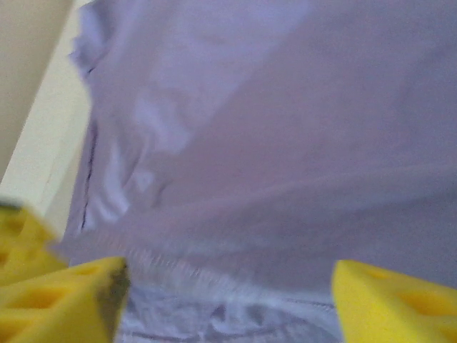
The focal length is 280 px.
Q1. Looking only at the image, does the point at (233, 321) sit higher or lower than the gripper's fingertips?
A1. lower

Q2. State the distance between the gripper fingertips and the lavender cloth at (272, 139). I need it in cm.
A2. approx. 20.0 centimeters

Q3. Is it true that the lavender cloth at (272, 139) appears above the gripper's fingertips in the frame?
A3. yes

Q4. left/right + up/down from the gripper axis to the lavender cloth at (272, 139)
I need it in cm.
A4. right 4.1 centimeters, down 2.4 centimeters

